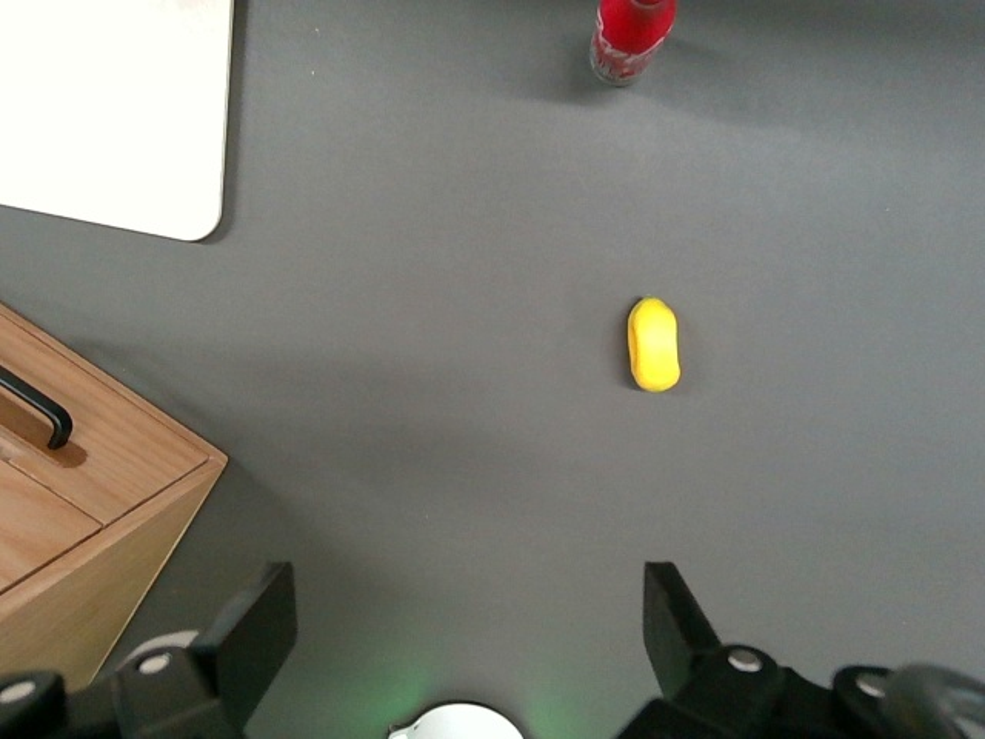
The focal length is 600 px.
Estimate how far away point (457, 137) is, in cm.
53.0
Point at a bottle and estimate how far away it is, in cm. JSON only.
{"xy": [631, 26], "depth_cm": 37.9}
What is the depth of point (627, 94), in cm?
51.2
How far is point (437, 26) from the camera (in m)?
0.509
